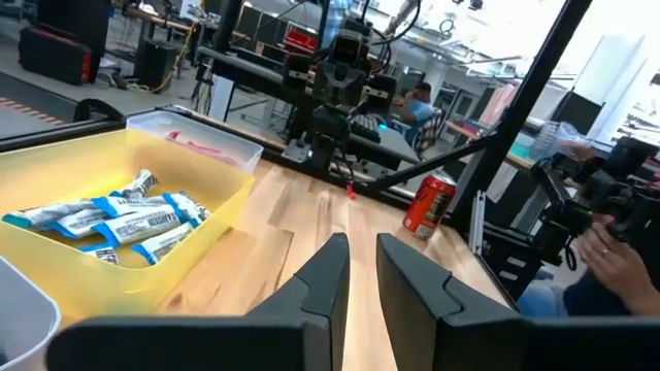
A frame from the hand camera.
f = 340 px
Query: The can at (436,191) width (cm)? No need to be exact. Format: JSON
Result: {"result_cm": 6}
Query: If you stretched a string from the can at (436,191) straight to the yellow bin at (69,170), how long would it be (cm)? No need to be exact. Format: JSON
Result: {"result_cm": 55}
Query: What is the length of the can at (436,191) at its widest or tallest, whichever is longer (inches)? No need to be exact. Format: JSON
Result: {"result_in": 5}
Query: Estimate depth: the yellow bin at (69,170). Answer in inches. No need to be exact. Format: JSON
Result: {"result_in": 15}
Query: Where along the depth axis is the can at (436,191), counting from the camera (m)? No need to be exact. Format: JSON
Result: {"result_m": 0.62}
